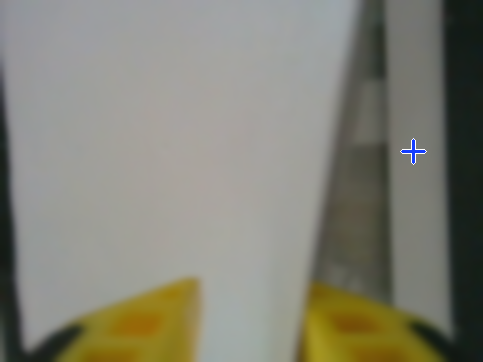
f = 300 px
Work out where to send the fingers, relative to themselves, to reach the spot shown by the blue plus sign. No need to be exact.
Right by 10 cm, up by 2 cm and forward by 9 cm.

